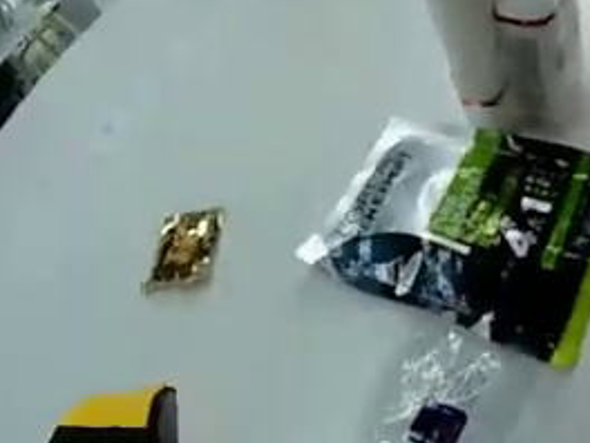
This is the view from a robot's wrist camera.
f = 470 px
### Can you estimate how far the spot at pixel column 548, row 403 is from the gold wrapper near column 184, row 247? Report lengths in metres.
0.258 m

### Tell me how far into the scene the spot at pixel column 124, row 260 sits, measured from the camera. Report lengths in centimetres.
37.1 cm

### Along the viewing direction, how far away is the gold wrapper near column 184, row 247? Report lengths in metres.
0.340 m

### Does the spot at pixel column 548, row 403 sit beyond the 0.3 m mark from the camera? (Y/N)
N

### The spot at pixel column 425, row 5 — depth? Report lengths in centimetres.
37.3 cm

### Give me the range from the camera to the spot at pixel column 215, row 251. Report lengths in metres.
0.321 m

